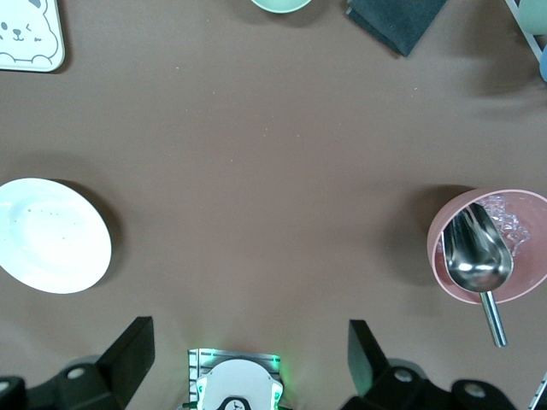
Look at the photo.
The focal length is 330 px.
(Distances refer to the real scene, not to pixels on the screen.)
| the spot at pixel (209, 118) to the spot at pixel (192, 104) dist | 3 cm. |
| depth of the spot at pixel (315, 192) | 58 cm. |
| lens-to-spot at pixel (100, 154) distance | 57 cm. |
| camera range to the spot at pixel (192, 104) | 53 cm. |
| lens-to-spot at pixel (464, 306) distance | 66 cm. |
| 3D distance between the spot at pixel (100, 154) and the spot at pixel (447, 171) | 60 cm. |
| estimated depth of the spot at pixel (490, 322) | 52 cm. |
